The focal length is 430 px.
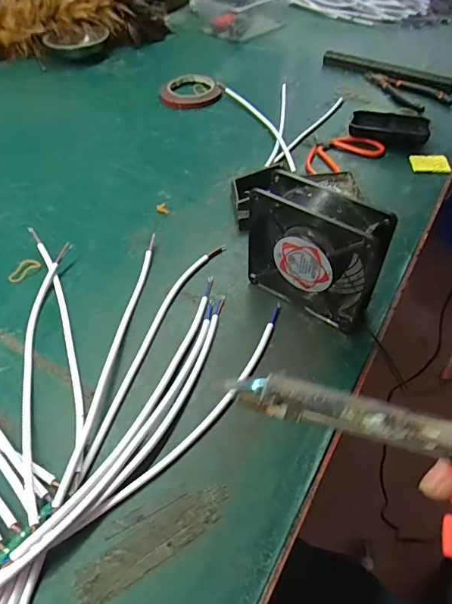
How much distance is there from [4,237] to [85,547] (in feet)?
1.24

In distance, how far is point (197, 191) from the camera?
0.57m

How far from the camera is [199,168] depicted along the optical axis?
0.61 meters

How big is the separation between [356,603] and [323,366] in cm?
24.4

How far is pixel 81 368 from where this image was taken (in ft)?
1.29

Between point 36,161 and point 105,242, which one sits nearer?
point 105,242

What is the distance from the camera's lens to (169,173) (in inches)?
23.59

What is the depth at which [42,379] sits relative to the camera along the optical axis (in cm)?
38.6

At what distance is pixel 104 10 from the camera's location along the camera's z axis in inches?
35.19

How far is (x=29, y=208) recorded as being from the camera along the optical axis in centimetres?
55.9

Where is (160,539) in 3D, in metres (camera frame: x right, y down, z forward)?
(-0.046, 0.169, 0.302)

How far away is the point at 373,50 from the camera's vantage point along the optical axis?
0.88 meters

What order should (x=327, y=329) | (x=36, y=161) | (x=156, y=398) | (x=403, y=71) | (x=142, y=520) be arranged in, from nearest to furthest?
(x=142, y=520)
(x=156, y=398)
(x=327, y=329)
(x=36, y=161)
(x=403, y=71)

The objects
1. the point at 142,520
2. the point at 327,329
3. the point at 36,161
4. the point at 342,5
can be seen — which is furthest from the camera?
the point at 342,5

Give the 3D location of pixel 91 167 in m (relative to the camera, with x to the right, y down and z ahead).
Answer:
(-0.193, -0.194, 0.613)

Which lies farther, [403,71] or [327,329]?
[403,71]

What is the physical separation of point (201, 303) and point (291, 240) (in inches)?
4.57

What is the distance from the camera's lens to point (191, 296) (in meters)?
0.45

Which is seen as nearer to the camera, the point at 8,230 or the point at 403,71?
the point at 8,230

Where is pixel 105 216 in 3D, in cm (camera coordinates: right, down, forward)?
(-15.2, -10.8, 53.9)

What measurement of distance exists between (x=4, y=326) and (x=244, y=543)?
1.010 feet

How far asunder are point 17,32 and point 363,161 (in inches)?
30.65

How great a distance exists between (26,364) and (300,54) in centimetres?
82.5
